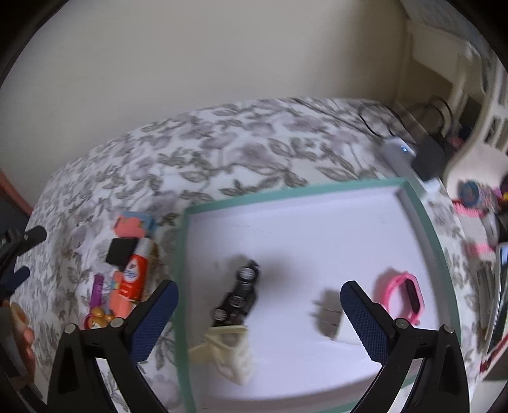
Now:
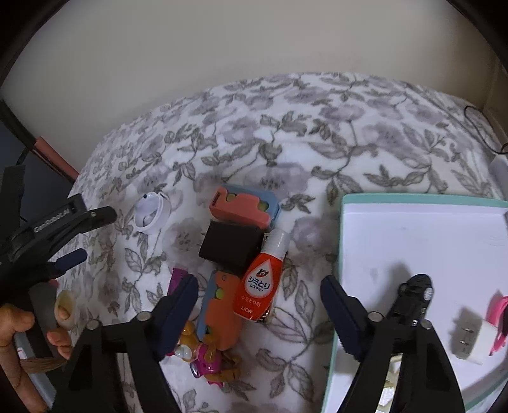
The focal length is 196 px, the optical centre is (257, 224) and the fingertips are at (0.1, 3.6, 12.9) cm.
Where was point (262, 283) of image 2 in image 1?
[132, 272]
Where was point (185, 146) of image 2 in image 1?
[107, 185]
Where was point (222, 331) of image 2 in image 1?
[117, 311]
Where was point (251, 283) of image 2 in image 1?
[126, 273]
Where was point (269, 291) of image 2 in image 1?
[137, 278]
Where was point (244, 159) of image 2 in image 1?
[140, 192]
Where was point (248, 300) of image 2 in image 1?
[125, 285]
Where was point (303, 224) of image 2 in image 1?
[169, 234]
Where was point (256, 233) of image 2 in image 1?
[133, 242]
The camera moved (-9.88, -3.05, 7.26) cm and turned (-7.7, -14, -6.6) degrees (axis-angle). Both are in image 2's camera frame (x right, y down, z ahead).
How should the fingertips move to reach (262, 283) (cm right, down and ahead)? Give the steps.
Same point in image 1: (132, 272)
Lens distortion: too large to triangulate
Depth ≈ 14.2 cm
Right of the camera = (x − centre x) × depth ÷ focal length = (262 − 257) × 14.2 ÷ 196 = 0.4 cm
Down from the camera = (y − centre y) × depth ÷ focal length = (283 − 224) × 14.2 ÷ 196 = 4.3 cm
From the fingertips = (right, down, depth) − fingertips = (0.4, 4.3, 14.2) − (0.1, 3.6, 12.9) = (0.3, 0.7, 1.3) cm
Would the fingertips close on that exact spot? maybe
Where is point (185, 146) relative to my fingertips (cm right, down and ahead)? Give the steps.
Same point in image 1: (107, 185)
Lens distortion: too large to triangulate
Depth ≈ 29.9 cm
Right of the camera ≈ -12.2 cm
Down from the camera ≈ -13.1 cm
From the fingertips = (right, down, depth) − fingertips = (-12.2, -13.1, 29.9) − (0.1, 3.6, 12.9) = (-12.3, -16.7, 17.0) cm
Would the fingertips close on that exact spot? no
